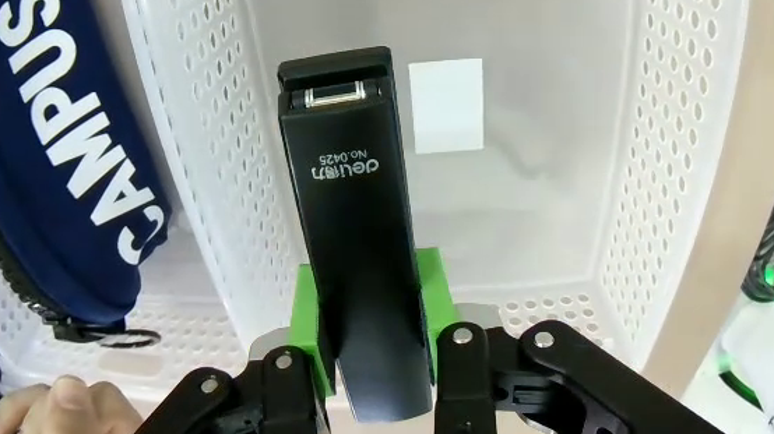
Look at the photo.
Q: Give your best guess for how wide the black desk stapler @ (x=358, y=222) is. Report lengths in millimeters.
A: Approximately 26mm.
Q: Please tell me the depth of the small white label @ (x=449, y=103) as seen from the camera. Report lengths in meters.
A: Roughly 0.245m from the viewpoint.
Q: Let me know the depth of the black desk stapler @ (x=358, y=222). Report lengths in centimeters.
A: Roughly 12.1cm from the viewpoint.
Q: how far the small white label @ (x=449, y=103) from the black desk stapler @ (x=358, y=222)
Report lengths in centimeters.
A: About 13.7cm.
